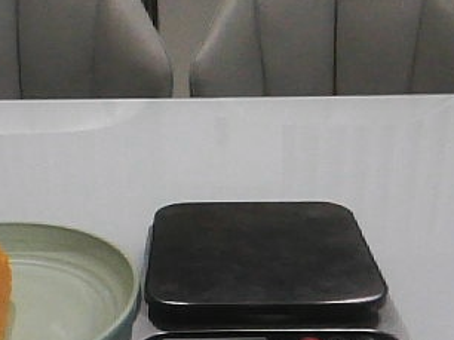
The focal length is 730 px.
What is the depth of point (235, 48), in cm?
115.9
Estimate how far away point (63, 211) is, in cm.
61.9
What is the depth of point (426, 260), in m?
0.527
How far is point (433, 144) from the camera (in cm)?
77.9
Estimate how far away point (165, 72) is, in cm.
111.9
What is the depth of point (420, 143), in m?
0.782
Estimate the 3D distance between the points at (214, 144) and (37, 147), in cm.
18.9
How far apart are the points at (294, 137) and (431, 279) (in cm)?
34.7
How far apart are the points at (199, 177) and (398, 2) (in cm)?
67.3
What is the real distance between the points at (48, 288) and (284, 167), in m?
0.320
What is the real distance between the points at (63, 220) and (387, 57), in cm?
76.3
